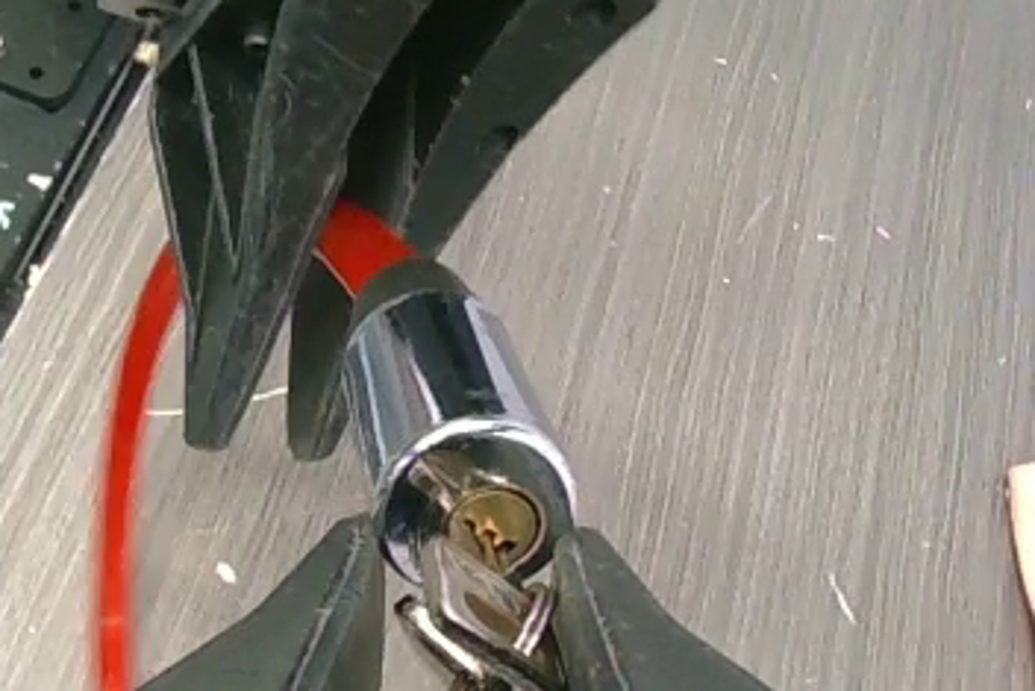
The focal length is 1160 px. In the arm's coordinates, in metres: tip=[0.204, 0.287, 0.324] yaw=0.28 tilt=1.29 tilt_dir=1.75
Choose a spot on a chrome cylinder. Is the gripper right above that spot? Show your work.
Chrome cylinder: at (451, 424)
Spot straight below the gripper: (467, 548)
Offset right in the image ≈ -0.008 m
Offset up in the image ≈ 0.009 m
Image right, in the arm's axes = (cos(yaw), sin(yaw)) = (cos(0.28), sin(0.28)) = (0.961, 0.276)
Image up, in the arm's axes = (-sin(yaw), cos(yaw)) = (-0.276, 0.961)
Move = offset right × image right + offset up × image up = -0.008 × (0.961, 0.276) + 0.009 × (-0.276, 0.961) = (-0.010, 0.006) m
Target = tip + move = (0.204, 0.287) + (-0.010, 0.006) = (0.194, 0.293) m
Distance to move = √((-0.010)² + 0.006²) = 0.012 m
Lined up (within 0.02 m)? 0.012 < 0.02, so yes
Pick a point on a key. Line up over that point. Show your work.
Key: at (495, 633)
Spot straight below the gripper: (467, 548)
Offset right in the image ≈ -0.002 m
Offset up in the image ≈ -0.015 m
Image right, in the arm's axes = (cos(yaw), sin(yaw)) = (cos(0.28), sin(0.28)) = (0.961, 0.276)
Image up, in the arm's axes = (-sin(yaw), cos(yaw)) = (-0.276, 0.961)
Move = offset right × image right + offset up × image up = -0.002 × (0.961, 0.276) + (-0.015) × (-0.276, 0.961) = (0.002, -0.015) m
Target = tip + move = (0.204, 0.287) + (0.002, -0.015) = (0.206, 0.272) m
Distance to move = √(0.002² + (-0.015)²) = 0.015 m
Lined up to begin with (within 0.02 m)? 0.015 < 0.02, so yes
